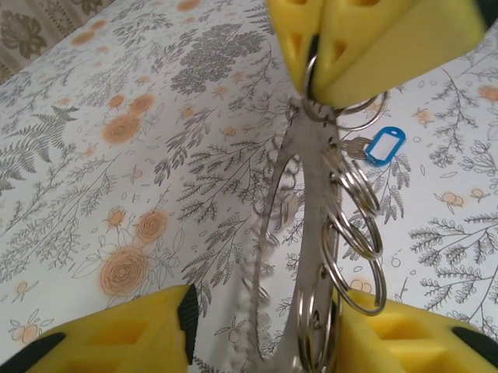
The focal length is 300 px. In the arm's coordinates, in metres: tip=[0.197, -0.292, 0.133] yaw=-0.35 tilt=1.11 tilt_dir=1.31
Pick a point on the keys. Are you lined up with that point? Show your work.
Keys: at (356, 147)
Where the gripper would land if lowered straight down: (290, 356)
Gap right in the image ≈ 0.072 m
Gap up in the image ≈ 0.159 m
Image right, in the arm's axes = (cos(yaw), sin(yaw)) = (cos(-0.35), sin(-0.35)) = (0.939, -0.343)
Image up, in the arm's axes = (-sin(yaw), cos(yaw)) = (0.343, 0.939)
Move = gap right × image right + gap up × image up = 0.072 × (0.939, -0.343) + 0.159 × (0.343, 0.939) = (0.122, 0.125) m
New position = tip + move = (0.197, -0.292) + (0.122, 0.125) = (0.319, -0.167) m
Distance to move = √(0.122² + 0.125²) = 0.175 m
Lined up (within 0.02 m)? 0.175 ≥ 0.02, so no
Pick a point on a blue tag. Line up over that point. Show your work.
Blue tag: at (385, 145)
Where the gripper would land if lowered straight down: (290, 356)
Gap right in the image ≈ 0.095 m
Gap up in the image ≈ 0.158 m
Image right, in the arm's axes = (cos(yaw), sin(yaw)) = (cos(-0.35), sin(-0.35)) = (0.939, -0.343)
Image up, in the arm's axes = (-sin(yaw), cos(yaw)) = (0.343, 0.939)
Move = gap right × image right + gap up × image up = 0.095 × (0.939, -0.343) + 0.158 × (0.343, 0.939) = (0.143, 0.116) m
New position = tip + move = (0.197, -0.292) + (0.143, 0.116) = (0.340, -0.176) m
Distance to move = √(0.143² + 0.116²) = 0.184 m
Lined up to begin with (within 0.02 m)? 0.184 ≥ 0.02, so no
